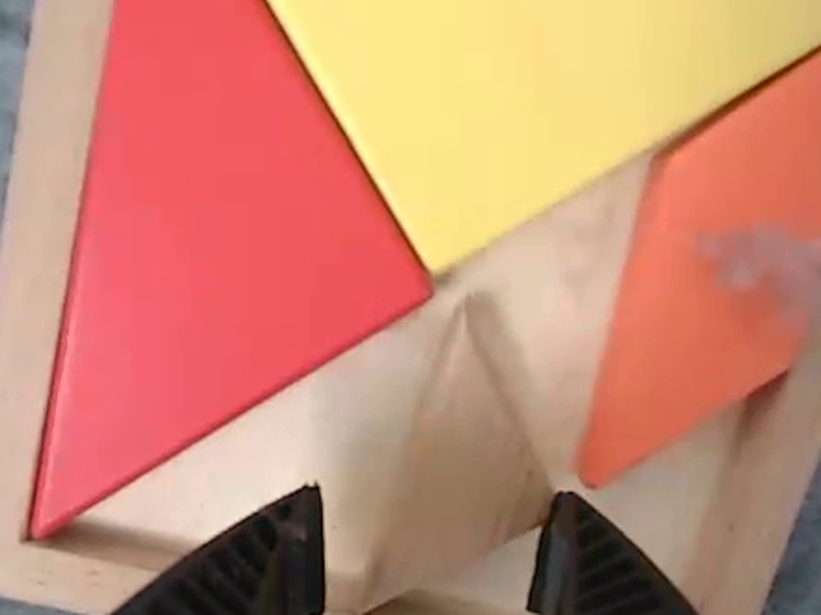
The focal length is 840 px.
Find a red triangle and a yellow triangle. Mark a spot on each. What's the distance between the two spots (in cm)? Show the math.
Red triangle: at (221, 252), depth ≈ 11.7 cm
Yellow triangle: at (519, 68), depth ≈ 11.2 cm
Difference in the image plane ≈ 4.7 cm
Depth difference = 11.7 - 11.2 = 0.5 cm
Distance = √(difference in the image plane² + depth difference²) = √(4.7² + 0.5²) = 4.7 cm
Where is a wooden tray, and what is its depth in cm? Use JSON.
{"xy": [4, 401], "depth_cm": 12.2}
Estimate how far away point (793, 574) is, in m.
0.14
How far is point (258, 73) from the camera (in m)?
0.11
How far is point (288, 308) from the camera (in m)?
0.12
